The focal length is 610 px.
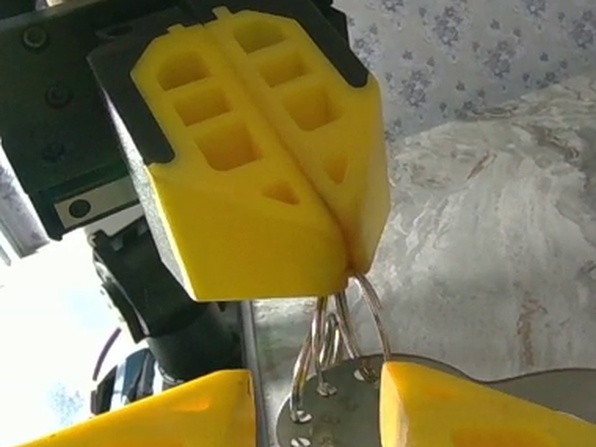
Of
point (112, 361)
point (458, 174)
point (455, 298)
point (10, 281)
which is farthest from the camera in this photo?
point (10, 281)

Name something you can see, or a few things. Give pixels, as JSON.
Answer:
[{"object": "keyring", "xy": [341, 328]}]

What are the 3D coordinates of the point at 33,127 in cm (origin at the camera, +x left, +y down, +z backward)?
(6.5, -2.4, -14.9)

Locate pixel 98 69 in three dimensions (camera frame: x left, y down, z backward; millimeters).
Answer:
(41, -32, -124)

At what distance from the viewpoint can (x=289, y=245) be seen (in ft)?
0.36

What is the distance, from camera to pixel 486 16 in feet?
2.38

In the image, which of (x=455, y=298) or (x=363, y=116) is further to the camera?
(x=455, y=298)

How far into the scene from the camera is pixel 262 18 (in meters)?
0.13

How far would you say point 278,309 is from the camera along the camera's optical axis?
55.4 centimetres

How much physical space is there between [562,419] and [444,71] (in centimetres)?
73.0

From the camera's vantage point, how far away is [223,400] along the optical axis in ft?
0.27

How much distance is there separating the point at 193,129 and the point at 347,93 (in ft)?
0.10

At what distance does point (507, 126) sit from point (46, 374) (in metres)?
0.54

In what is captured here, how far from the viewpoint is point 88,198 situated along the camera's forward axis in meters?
0.17

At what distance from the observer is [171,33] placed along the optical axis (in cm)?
13.0

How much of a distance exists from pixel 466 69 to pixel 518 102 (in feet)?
0.28

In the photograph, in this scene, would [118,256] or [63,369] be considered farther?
[63,369]

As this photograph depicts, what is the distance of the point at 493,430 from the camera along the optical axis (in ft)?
0.24
